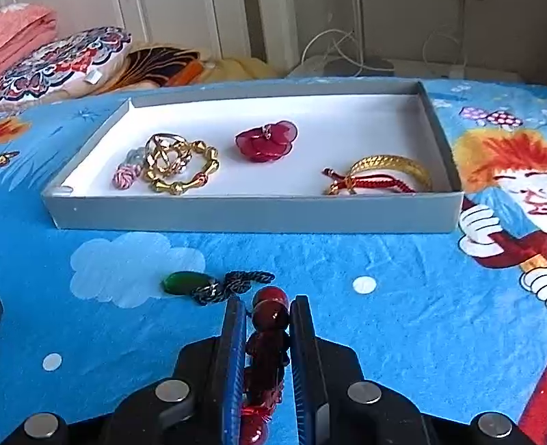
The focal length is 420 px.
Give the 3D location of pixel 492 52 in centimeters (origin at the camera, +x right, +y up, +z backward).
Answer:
(48.0, 36.5, -77.6)

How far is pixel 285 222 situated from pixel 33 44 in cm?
124.0

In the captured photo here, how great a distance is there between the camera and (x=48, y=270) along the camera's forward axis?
0.863ft

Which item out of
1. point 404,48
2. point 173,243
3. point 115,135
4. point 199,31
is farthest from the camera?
point 199,31

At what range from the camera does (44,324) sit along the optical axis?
0.23 meters

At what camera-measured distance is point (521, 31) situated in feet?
2.36

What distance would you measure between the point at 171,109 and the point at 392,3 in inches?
25.83

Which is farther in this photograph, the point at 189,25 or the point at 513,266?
the point at 189,25

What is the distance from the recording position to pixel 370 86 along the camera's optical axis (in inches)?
14.25

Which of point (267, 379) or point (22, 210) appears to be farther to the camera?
point (22, 210)

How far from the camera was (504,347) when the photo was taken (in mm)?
183

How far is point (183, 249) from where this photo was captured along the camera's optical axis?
0.27 m

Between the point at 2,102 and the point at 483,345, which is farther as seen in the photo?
the point at 2,102

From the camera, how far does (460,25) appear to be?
30.43 inches

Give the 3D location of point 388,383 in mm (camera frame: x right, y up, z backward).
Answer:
(53, -74, -181)

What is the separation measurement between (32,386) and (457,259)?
9.97 inches

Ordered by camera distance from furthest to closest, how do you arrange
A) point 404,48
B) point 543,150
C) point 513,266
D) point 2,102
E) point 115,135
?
point 404,48
point 2,102
point 115,135
point 543,150
point 513,266

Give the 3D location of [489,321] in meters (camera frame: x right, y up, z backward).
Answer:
(0.113, -0.052, -0.196)

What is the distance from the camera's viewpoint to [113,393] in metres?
0.19

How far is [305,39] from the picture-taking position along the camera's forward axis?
0.94 meters

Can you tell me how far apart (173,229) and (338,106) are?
0.624 feet

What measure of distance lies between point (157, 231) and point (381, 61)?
72.6 cm
